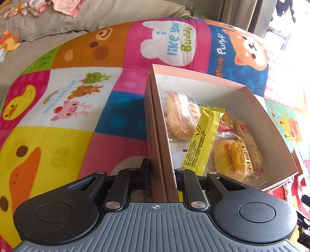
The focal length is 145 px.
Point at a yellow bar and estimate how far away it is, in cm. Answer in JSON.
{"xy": [203, 135], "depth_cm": 15.5}
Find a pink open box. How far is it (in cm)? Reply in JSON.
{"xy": [250, 96], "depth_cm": 22.6}
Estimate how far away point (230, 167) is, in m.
0.154
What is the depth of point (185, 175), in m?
0.088
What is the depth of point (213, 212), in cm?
5.3
